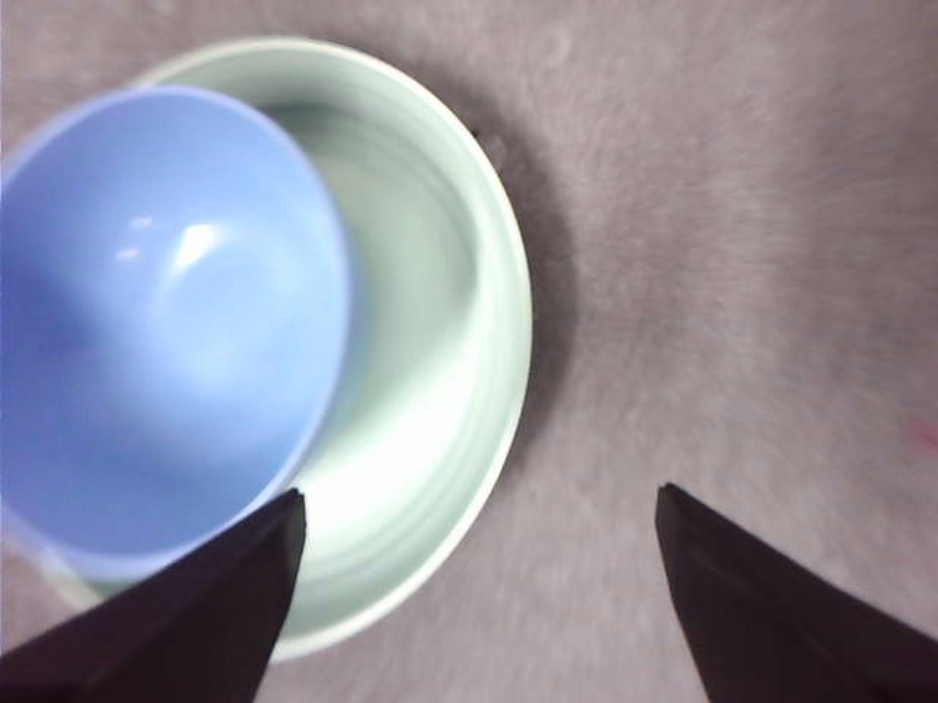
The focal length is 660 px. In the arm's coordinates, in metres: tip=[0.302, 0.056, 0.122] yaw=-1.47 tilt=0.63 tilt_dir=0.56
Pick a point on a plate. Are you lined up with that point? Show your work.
Plate: at (441, 337)
Going straight down, the gripper lands at: (570, 495)
Gap right in the picture ~ -0.041 m
Gap up in the picture ~ 0.051 m
Picture right, in the arm's axes = (cos(yaw), sin(yaw)) = (cos(-1.47), sin(-1.47)) = (0.101, -0.995)
Picture up, in the arm's axes = (-sin(yaw), cos(yaw)) = (0.995, 0.101)
Move = gap right * picture right + gap up * picture up = -0.041 * (0.101, -0.995) + 0.051 * (0.995, 0.101) = (0.047, 0.046) m
New position = tip + move = (0.302, 0.056) + (0.047, 0.046) = (0.349, 0.102) m
Length of the move = sqrt(0.047**2 + 0.046**2) = 0.066 m
Lined up (within 0.02 m)? 0.066 >= 0.02, so no
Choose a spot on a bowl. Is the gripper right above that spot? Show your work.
Bowl: at (148, 324)
Going straight down, the gripper lands at: (570, 495)
Gap right in the picture ~ -0.154 m
Gap up in the picture ~ 0.060 m
Picture right, in the arm's axes = (cos(yaw), sin(yaw)) = (cos(-1.47), sin(-1.47)) = (0.101, -0.995)
Picture up, in the arm's axes = (-sin(yaw), cos(yaw)) = (0.995, 0.101)
Move = gap right * picture right + gap up * picture up = -0.154 * (0.101, -0.995) + 0.060 * (0.995, 0.101) = (0.044, 0.159) m
New position = tip + move = (0.302, 0.056) + (0.044, 0.159) = (0.346, 0.215) m
Length of the move = sqrt(0.044**2 + 0.159**2) = 0.165 m
Lined up (within 0.02 m)? 0.165 >= 0.02, so no
